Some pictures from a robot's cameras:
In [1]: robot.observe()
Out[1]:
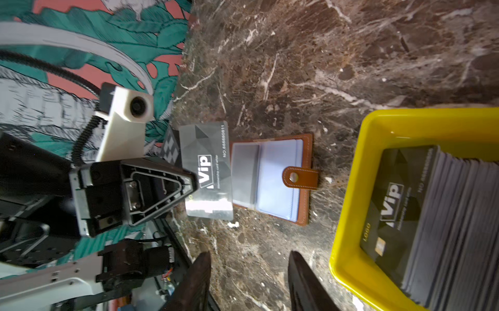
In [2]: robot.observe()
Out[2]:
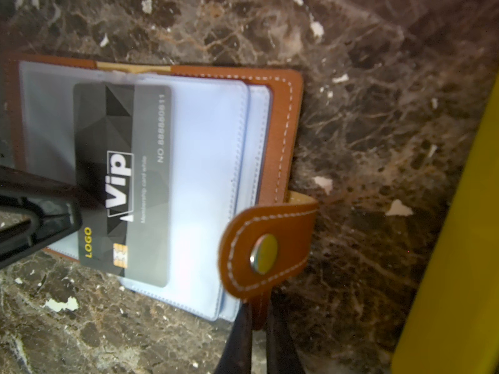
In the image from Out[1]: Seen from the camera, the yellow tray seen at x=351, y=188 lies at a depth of 141 millimetres.
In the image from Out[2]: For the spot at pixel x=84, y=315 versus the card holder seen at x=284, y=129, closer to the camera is the card holder seen at x=284, y=129.
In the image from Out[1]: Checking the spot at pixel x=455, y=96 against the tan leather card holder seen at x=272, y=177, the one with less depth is the spot at pixel x=455, y=96.
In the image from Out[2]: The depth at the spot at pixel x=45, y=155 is 116 millimetres.
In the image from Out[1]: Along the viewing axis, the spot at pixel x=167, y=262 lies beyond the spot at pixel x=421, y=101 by 282 millimetres.
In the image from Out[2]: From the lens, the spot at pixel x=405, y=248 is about 76 millimetres away.
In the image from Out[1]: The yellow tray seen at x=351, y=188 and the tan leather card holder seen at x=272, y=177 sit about 114 millimetres from each other.
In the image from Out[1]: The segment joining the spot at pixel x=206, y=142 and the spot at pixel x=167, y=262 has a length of 397 millimetres.
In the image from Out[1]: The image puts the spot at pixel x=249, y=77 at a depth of 327 millimetres.
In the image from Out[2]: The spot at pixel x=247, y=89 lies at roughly 80 millimetres from the camera.
